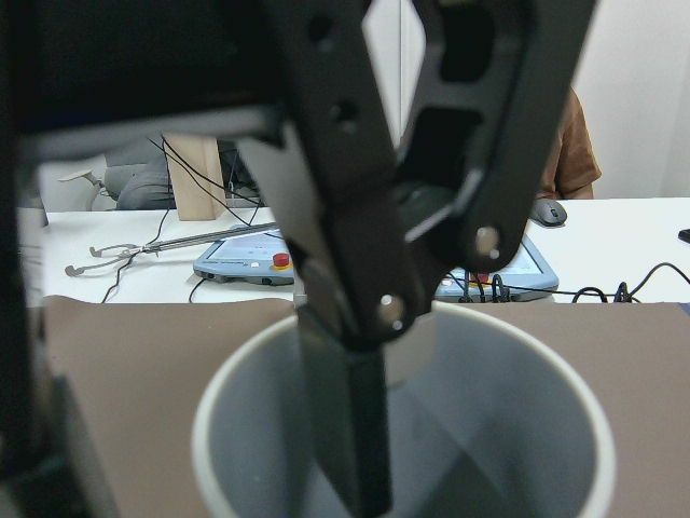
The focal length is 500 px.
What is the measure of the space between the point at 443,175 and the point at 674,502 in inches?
14.05

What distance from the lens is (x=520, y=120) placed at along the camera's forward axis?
8.2cm

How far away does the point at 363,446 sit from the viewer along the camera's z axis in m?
0.105

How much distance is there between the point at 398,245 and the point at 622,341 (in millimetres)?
503

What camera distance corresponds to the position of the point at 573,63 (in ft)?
0.263

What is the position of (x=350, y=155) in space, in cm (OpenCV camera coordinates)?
(0.1, -1.4, 6.8)

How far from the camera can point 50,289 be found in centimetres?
91.1

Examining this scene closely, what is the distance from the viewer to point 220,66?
0.204ft

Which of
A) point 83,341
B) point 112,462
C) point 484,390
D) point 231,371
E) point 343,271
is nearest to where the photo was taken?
point 343,271

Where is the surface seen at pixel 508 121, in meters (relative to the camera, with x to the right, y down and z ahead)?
(0.027, -0.022, 0.082)

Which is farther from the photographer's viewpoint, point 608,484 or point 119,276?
point 119,276

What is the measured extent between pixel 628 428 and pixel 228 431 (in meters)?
0.381

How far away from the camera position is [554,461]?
0.428 feet

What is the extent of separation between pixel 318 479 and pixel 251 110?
0.391ft

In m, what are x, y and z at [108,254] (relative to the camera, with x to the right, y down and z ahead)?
(-0.502, -0.007, 1.052)

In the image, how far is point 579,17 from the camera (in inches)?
3.07

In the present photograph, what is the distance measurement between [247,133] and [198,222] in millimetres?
1191

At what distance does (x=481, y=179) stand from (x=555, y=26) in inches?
1.01

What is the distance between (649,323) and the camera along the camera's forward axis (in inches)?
20.62

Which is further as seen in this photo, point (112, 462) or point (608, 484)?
point (112, 462)

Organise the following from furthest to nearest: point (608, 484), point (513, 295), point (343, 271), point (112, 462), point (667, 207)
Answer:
point (667, 207) > point (513, 295) > point (112, 462) > point (608, 484) > point (343, 271)

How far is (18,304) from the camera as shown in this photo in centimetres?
6.2

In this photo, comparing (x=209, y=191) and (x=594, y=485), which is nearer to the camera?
(x=594, y=485)
